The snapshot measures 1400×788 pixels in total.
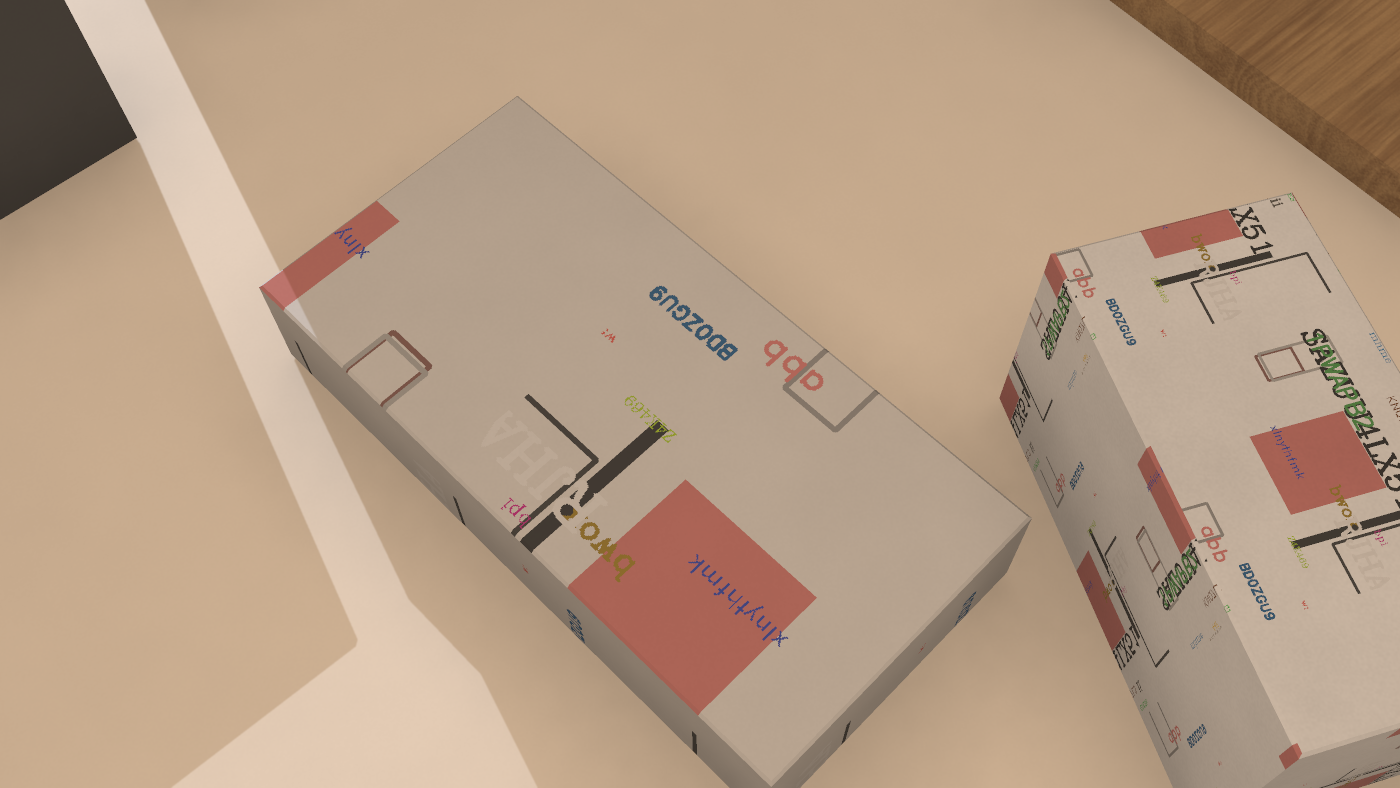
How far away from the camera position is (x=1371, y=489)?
320 mm

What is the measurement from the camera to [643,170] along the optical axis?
45.3 cm

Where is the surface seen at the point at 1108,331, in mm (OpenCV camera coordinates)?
(93, -14, 340)

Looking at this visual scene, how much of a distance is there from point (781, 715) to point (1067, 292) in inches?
4.64

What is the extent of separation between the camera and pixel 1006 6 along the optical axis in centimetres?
48.4

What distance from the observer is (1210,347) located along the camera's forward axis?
0.338 meters

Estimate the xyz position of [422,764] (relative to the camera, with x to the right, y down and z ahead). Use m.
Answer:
(-0.068, 0.091, 0.365)

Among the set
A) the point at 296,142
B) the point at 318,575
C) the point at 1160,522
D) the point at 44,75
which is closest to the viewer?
the point at 1160,522

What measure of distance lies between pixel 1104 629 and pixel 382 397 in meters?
0.192

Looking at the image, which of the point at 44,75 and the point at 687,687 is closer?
the point at 687,687

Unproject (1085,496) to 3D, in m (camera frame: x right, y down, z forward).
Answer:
(0.095, 0.025, 0.369)

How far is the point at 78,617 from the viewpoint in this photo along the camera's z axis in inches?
15.13

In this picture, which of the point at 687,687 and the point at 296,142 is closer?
the point at 687,687

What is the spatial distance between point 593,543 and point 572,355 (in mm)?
52

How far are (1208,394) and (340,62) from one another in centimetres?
28.9

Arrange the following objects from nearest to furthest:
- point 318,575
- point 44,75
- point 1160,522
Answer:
1. point 1160,522
2. point 318,575
3. point 44,75

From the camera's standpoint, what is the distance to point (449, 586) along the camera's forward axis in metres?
0.388

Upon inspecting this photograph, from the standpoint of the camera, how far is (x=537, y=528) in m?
0.356

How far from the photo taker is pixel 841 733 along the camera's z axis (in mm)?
354

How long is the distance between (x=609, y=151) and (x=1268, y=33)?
0.207 m

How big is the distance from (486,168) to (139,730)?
171 millimetres

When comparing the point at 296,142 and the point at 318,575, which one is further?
the point at 296,142

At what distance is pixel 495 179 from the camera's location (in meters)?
0.406
